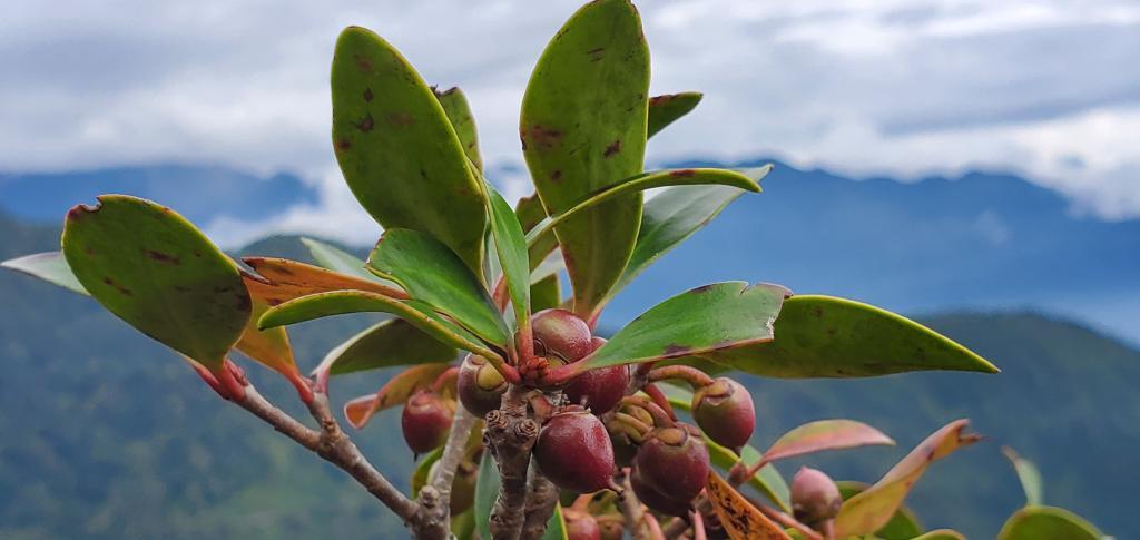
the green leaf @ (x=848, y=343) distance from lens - 9.8 in
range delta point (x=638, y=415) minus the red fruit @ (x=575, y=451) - 1.8 in
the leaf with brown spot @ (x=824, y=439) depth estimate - 13.0 in
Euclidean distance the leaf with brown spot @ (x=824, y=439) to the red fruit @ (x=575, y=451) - 4.5 in
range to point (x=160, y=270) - 9.5 in
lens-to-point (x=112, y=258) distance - 9.4 in
